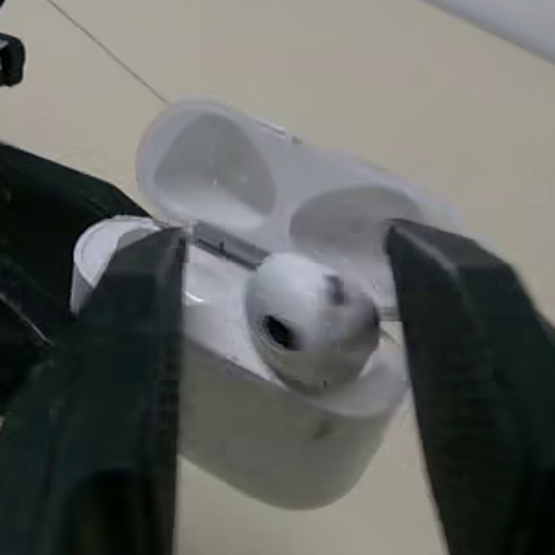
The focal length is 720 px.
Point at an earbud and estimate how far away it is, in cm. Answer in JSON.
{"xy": [313, 322], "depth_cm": 8.6}
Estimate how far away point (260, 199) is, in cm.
12.3
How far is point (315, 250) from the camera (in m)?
0.112
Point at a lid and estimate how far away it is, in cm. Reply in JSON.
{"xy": [215, 166], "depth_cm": 12.8}
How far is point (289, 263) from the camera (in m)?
0.091
